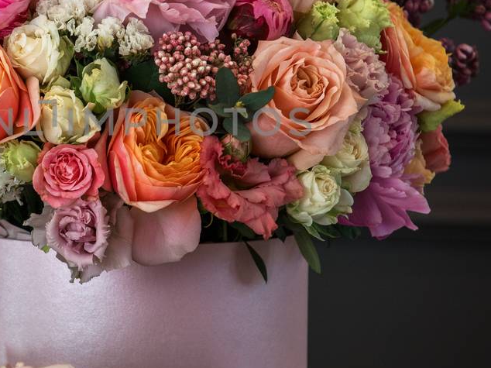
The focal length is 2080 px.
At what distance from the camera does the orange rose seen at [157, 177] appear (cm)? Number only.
113.1
